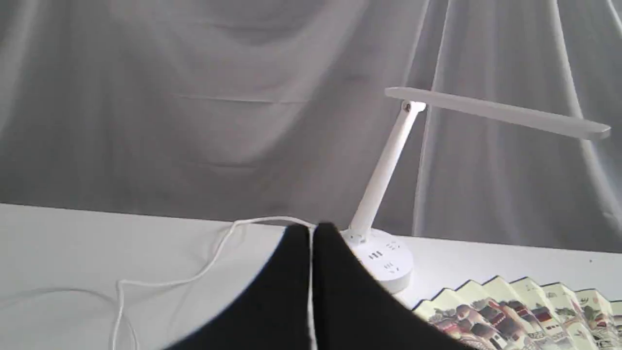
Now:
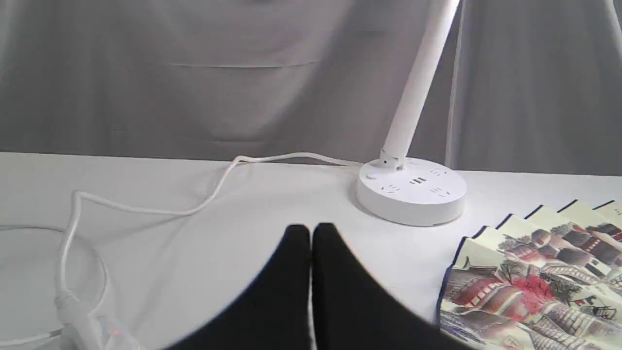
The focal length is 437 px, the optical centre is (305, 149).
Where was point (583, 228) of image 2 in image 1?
[496, 304]
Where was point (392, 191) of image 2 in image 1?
hidden
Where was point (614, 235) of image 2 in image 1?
[518, 311]
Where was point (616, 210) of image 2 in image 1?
[527, 286]
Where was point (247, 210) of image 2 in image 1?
[240, 275]
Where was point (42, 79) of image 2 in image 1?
[53, 103]
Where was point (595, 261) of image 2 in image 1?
[496, 336]
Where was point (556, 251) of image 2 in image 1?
[471, 324]
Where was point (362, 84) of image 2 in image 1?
[346, 122]
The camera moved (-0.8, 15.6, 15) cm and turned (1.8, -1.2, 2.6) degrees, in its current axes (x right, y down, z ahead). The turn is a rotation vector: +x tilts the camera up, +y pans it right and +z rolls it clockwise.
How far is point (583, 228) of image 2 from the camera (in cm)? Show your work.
Match in image 1: (496, 304)
Lens distortion: small
With the camera's turn undone = (496, 304) rotated by (-1.8, 1.2, -2.6) degrees = (517, 312)
Disparity in y = 312 - 228 = 84 px
Pixels from centre = 312 - 149 = 163 px
Depth = (focal length * move down - pixels from centre * move ahead) / disparity = (437 * 15.6 - 163 * 15) / 84 = (6817.2 - 2445) / 84 = 4372.2 / 84 = 52.0 cm
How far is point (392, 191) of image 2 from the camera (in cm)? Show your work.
Match in image 1: hidden, so can't triangulate
Depth ~ 55.9 cm
